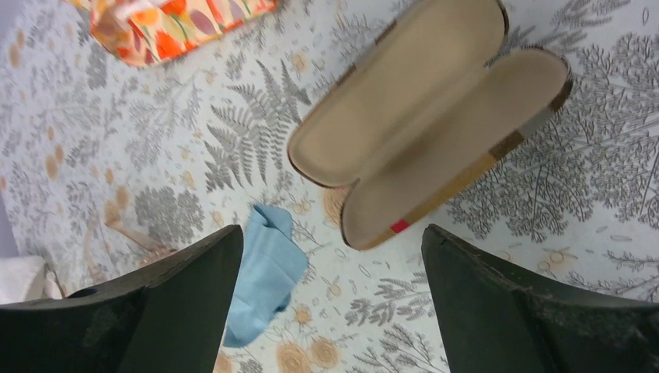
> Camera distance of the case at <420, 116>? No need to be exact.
22 centimeters
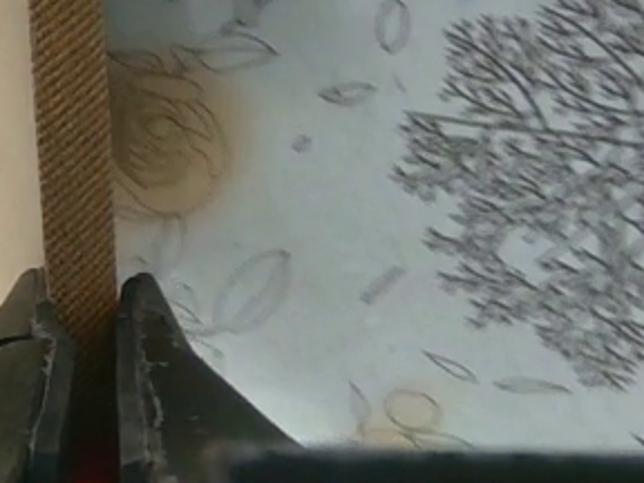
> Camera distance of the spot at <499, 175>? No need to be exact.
15 centimeters
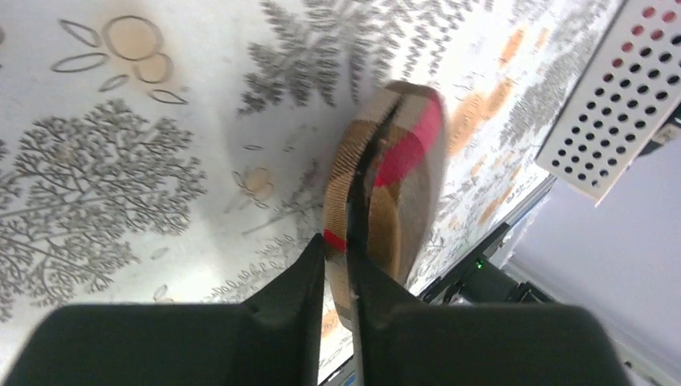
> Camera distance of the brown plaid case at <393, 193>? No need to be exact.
12 centimeters
